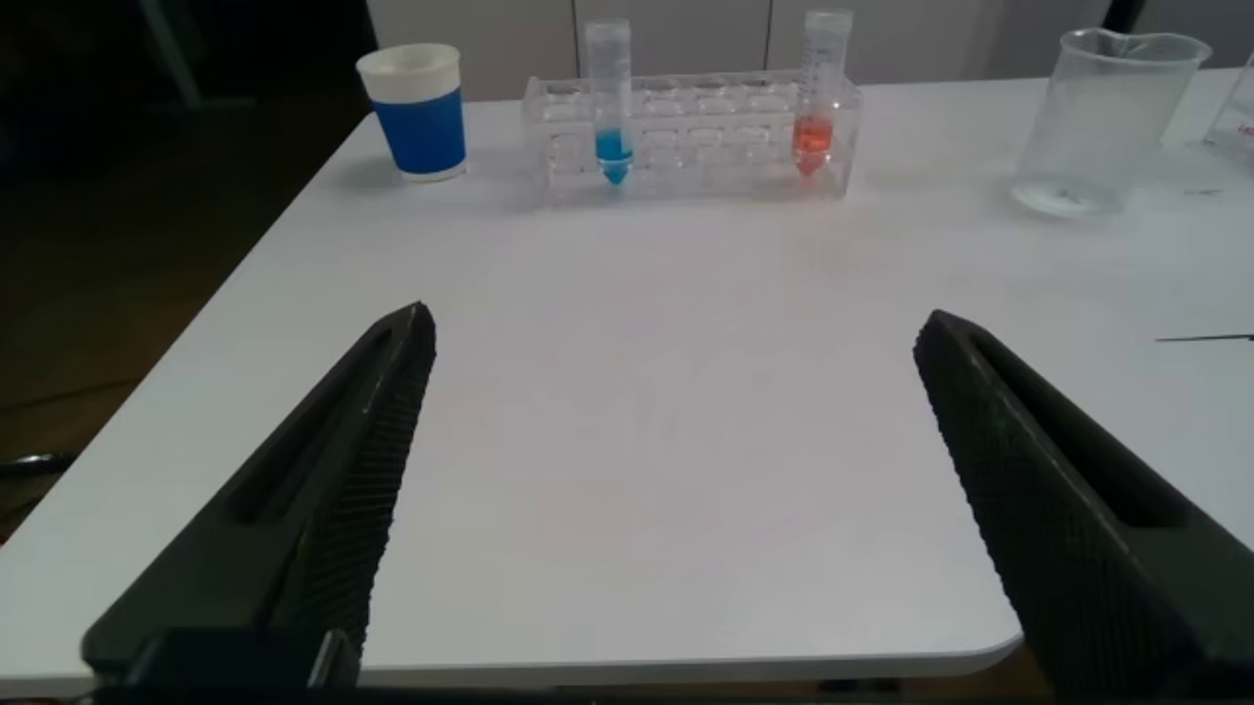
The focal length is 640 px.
<question>Tell me the actual length of the blue-banded paper cup at x=412, y=77. Report lengths in inches. Return JSON.</question>
<answer>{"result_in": 4.1}</answer>
<question>how far away is the blue-banded paper cup at x=412, y=77 from the camera in this shot
Report lengths in inches. Return JSON.</question>
<answer>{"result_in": 18.3}</answer>
<question>For my lab report, what is the width of the blue-banded paper cup at x=412, y=77 (inches)? Return JSON.</question>
<answer>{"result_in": 2.4}</answer>
